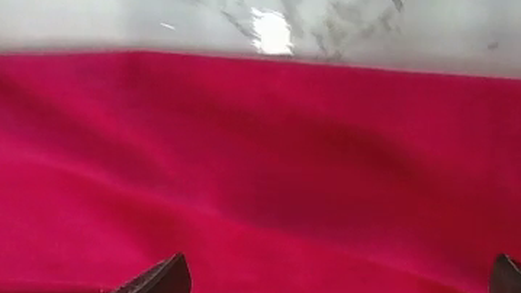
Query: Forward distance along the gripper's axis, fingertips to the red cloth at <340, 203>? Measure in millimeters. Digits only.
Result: 33
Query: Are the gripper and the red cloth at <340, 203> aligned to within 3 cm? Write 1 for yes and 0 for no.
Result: 1
